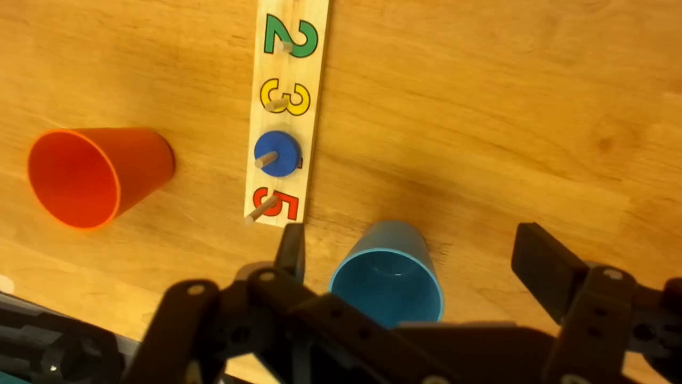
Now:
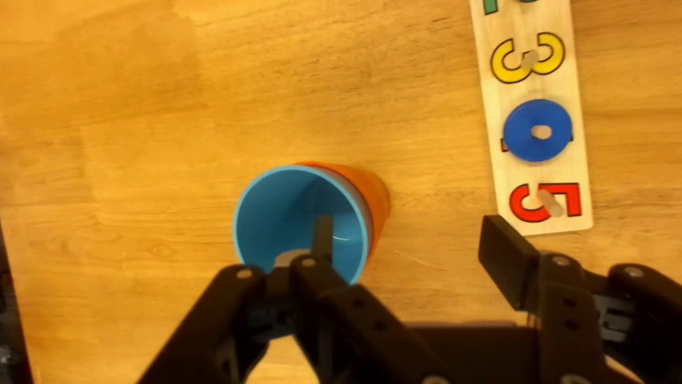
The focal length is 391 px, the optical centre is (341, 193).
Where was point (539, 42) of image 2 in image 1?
[295, 90]
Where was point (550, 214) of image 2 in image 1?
[277, 213]
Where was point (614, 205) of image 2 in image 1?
[322, 219]
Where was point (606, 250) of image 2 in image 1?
[311, 247]
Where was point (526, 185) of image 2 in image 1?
[266, 188]
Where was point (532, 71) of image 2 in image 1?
[286, 109]
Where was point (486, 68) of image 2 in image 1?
[257, 93]
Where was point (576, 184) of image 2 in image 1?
[297, 199]
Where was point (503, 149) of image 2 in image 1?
[254, 158]
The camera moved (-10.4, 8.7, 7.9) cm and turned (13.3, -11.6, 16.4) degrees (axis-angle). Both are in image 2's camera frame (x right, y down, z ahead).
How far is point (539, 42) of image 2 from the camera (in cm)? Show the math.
In image 1: (295, 90)
Lens distortion: small
Without the rotation = (295, 90) rotated by (-13.3, 11.6, -16.4) degrees = (360, 188)
Shift in x = 360 - 539 = -179 px
Pixels from centre = 360 - 341 = 19 px
Depth = (focal length * move right - pixels from centre * move ahead) / shift = (391 * (-10.4) - 19 * 7.9) / (-179) = (-4066.4 - 150.1) / (-179) = -4216.5 / (-179) = 23.6 cm
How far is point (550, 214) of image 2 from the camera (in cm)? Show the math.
In image 1: (277, 213)
Lens distortion: small
Without the rotation = (277, 213) rotated by (-13.3, 11.6, -16.4) degrees = (377, 312)
Shift in x = 377 - 550 = -173 px
Pixels from centre = 377 - 341 = 36 px
Depth = (focal length * move right - pixels from centre * move ahead) / shift = (391 * (-10.4) - 36 * 7.9) / (-173) = (-4066.4 - 284.4) / (-173) = -4350.8 / (-173) = 25.1 cm
